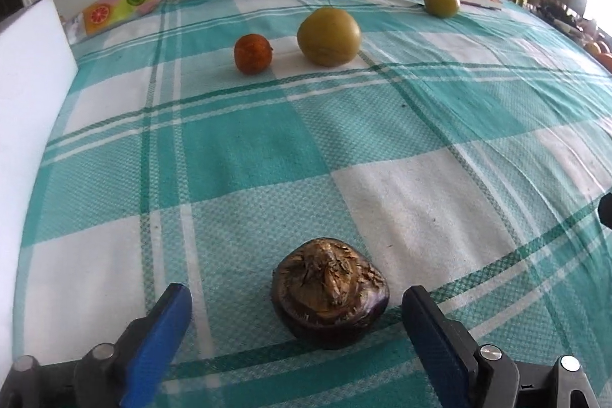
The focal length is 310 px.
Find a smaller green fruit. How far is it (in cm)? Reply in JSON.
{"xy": [441, 1], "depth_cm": 31.3}
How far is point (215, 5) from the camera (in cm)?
34.5
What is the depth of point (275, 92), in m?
0.21
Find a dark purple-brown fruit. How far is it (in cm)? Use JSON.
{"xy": [329, 293], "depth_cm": 9.7}
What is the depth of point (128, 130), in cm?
18.7
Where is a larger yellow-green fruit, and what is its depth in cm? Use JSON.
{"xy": [329, 36], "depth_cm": 20.3}
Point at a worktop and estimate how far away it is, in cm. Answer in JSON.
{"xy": [399, 198], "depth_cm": 15.0}
